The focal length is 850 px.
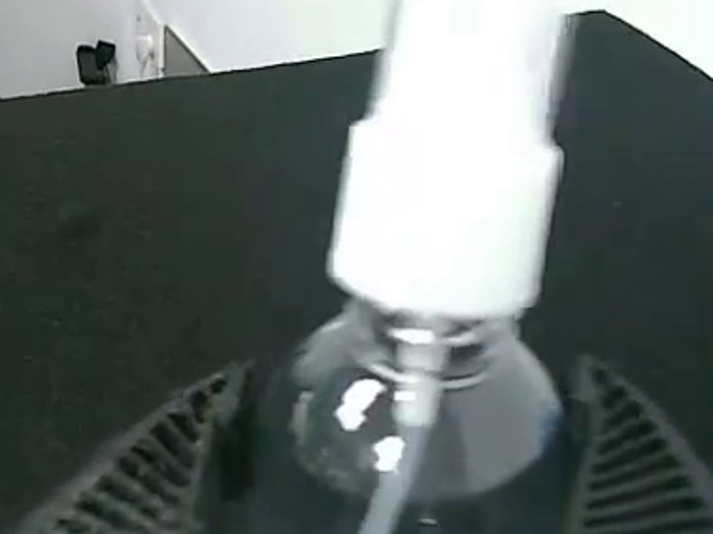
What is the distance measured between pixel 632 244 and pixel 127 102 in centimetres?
20.8

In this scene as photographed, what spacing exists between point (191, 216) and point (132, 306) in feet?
0.165

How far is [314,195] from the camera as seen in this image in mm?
314

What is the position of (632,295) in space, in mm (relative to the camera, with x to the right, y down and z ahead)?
(90, 9, 281)

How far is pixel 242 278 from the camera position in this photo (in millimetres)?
271

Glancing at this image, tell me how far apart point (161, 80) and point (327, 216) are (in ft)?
0.384

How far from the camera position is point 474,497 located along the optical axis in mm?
105

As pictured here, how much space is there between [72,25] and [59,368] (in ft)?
4.622

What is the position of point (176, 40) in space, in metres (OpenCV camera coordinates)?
(-0.248, -0.312, 1.168)

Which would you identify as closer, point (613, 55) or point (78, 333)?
point (78, 333)

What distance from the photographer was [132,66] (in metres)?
1.379

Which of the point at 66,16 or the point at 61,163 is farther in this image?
the point at 66,16

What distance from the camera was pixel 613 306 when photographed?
0.276m

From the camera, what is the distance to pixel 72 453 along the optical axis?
0.693 feet

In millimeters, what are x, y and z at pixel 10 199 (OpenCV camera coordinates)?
(-117, -23, 290)

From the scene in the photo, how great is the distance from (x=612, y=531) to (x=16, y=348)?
18.9 centimetres

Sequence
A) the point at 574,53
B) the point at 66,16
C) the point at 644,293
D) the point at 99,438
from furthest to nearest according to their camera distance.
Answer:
the point at 66,16 → the point at 574,53 → the point at 644,293 → the point at 99,438

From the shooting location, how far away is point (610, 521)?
0.095 m

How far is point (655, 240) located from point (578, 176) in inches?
1.71

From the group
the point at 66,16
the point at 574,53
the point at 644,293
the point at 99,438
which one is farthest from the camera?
the point at 66,16

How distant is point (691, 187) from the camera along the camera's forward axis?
1.096ft

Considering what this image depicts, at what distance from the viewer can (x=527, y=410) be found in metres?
0.110

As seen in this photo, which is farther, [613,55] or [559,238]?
[613,55]
